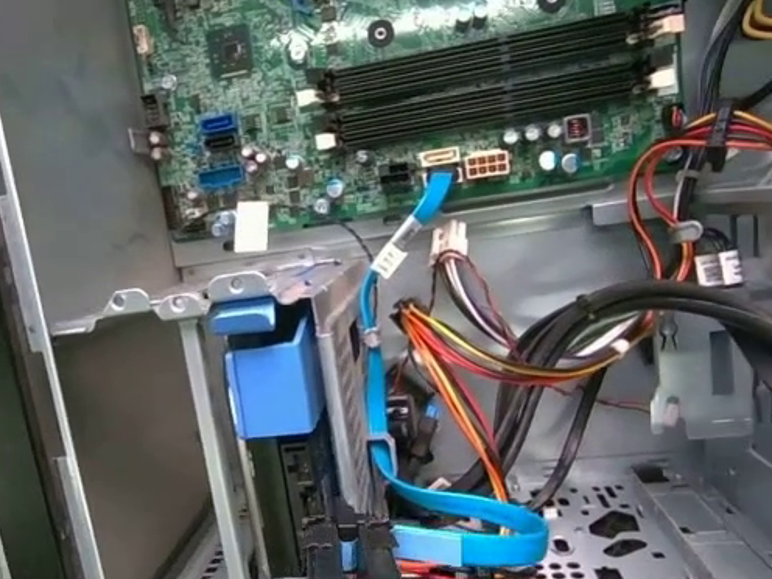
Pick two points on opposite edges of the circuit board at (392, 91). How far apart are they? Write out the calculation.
Real span ~ 24.4 cm
Opposite edges: (145, 91), (679, 91)
Apparent span = 679 - 145 = 534 px
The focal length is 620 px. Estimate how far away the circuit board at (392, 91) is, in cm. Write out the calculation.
Depth = focal length * real span / apparent span = 620 * 24.4 / 534 = 28.3 cm
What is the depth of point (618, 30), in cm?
25.8
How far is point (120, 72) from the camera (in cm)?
29.1
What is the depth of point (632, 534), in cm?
26.1
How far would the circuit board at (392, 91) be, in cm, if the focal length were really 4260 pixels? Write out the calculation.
Depth = focal length * real span / apparent span = 4260 * 24.4 / 534 = 194.7 cm
